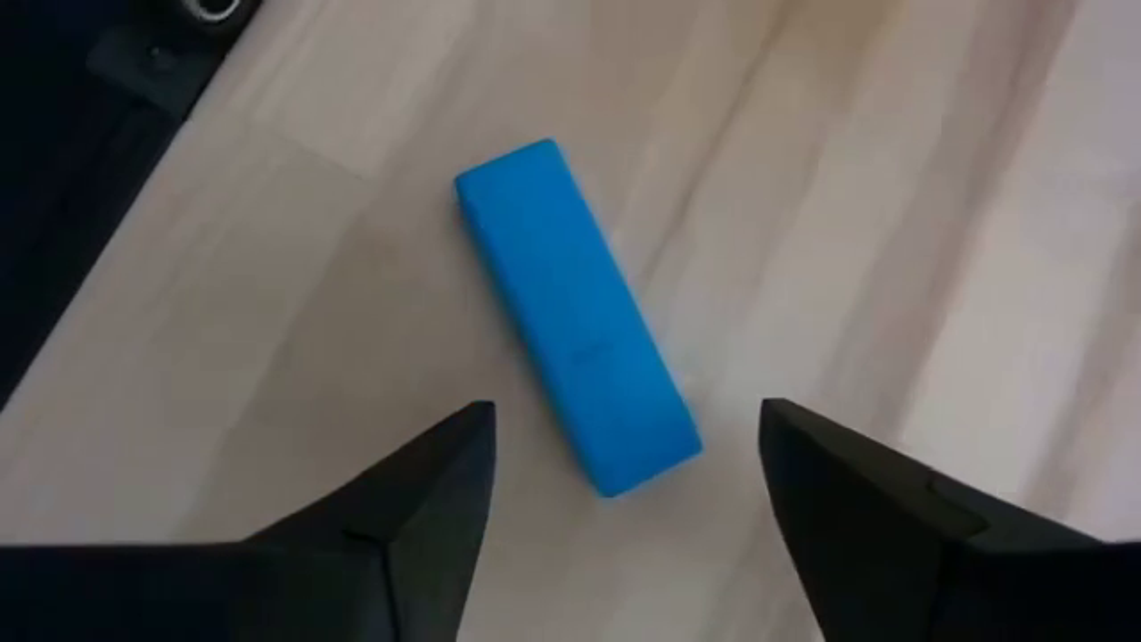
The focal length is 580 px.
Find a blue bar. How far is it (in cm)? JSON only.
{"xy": [574, 318], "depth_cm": 12.1}
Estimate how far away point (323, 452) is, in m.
0.13
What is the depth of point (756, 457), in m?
0.14
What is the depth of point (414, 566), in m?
0.07
